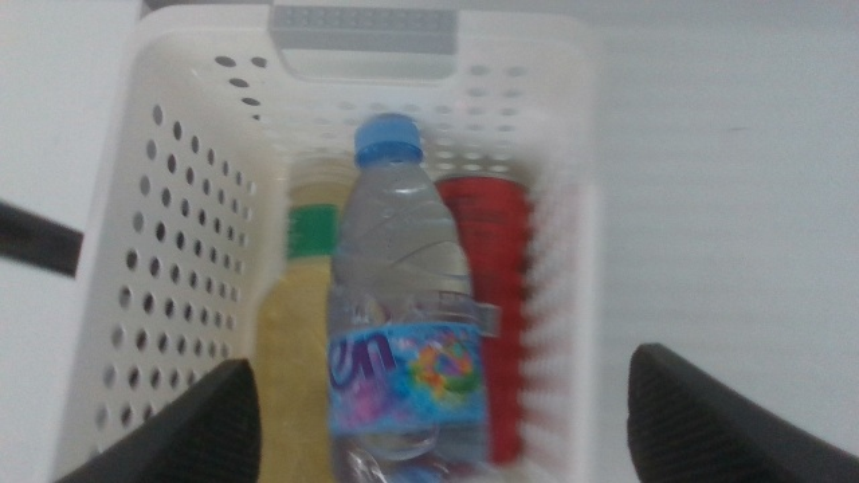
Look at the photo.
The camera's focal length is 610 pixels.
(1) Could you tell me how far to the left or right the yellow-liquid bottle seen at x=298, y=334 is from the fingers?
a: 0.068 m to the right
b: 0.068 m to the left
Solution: b
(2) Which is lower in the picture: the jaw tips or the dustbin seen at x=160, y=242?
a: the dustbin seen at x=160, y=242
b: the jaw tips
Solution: b
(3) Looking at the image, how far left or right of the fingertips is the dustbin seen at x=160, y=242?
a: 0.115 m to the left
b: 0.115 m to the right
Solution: a
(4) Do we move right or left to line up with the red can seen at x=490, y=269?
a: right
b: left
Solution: a
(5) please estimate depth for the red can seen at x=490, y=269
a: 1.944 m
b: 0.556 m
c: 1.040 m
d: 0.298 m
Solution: d
